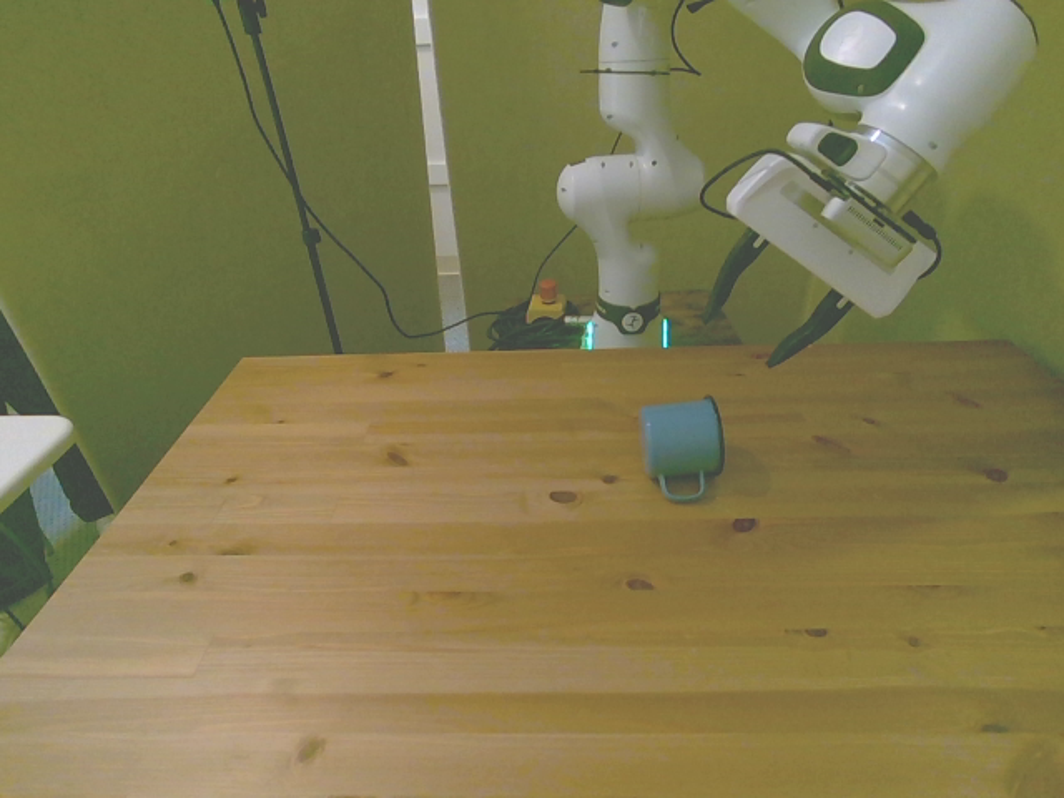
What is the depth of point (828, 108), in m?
0.64
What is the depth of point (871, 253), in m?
0.62
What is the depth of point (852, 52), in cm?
58.2
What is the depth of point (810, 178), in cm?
59.2
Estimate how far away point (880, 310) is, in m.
0.64
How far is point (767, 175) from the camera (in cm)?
59.3
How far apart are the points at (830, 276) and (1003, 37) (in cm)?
22.1
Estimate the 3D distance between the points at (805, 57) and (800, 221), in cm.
16.2
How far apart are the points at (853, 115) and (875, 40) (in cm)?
7.4
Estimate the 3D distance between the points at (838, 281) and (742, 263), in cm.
9.4
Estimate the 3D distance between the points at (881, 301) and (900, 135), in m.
0.15
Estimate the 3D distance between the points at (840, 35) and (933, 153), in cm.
14.0
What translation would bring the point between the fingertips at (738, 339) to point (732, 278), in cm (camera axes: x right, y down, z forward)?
-1.8, -5.7, -3.8
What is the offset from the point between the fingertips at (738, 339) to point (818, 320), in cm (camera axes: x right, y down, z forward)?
7.2, -1.8, -2.6
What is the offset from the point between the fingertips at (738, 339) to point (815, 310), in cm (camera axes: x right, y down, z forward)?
7.0, -2.8, -2.3
